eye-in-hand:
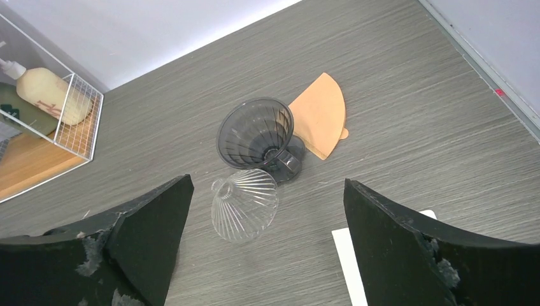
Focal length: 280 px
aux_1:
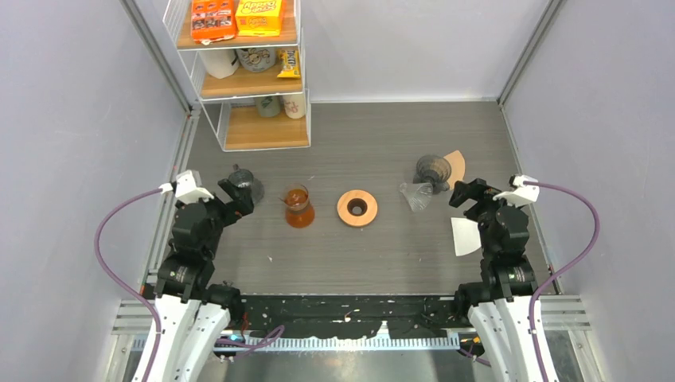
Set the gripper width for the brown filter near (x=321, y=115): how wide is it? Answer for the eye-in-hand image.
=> about 0.089 meters
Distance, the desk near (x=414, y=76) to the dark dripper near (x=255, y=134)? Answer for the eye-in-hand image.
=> about 0.247 meters
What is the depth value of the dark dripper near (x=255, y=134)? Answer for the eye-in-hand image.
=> about 0.401 meters
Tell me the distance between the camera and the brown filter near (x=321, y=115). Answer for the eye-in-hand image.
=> about 0.419 meters
